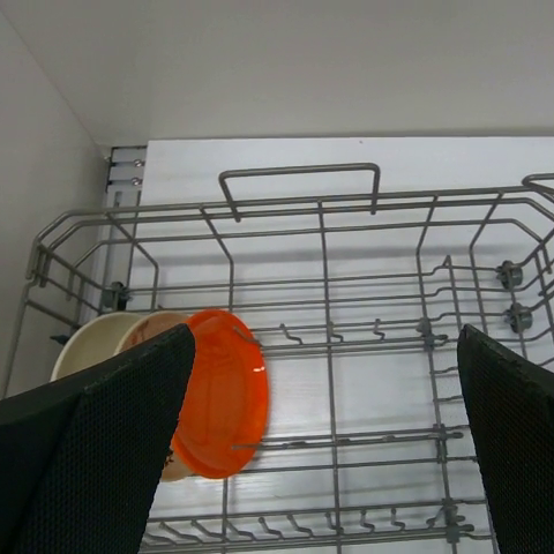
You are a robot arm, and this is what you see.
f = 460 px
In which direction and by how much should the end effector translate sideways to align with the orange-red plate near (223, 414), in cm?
Should be 10.5 centimeters left.
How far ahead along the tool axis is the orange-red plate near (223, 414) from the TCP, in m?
0.090 meters.
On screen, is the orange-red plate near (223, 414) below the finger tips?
Yes.
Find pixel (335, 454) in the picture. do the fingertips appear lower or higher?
The fingertips are higher in the picture.
